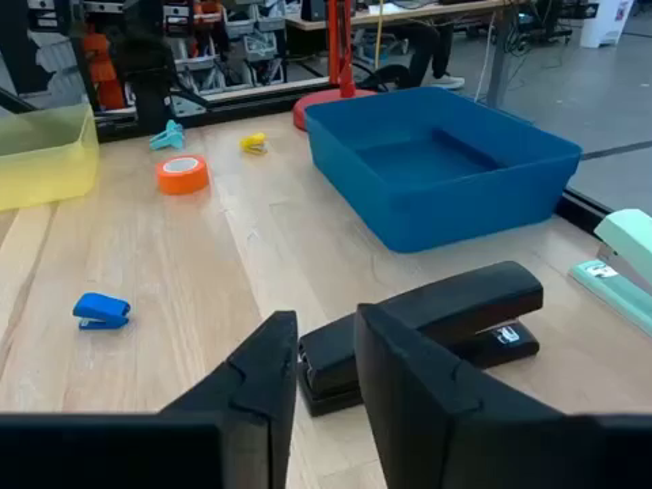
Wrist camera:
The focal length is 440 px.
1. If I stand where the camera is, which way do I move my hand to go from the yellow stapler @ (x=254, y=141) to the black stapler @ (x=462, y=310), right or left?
right
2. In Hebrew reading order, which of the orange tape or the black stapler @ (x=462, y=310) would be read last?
the orange tape
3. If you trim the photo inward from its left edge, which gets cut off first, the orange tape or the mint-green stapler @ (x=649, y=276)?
the orange tape
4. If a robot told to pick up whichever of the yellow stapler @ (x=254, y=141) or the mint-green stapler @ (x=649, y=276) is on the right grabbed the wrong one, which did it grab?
the yellow stapler
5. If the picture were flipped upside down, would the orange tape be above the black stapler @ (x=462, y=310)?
no
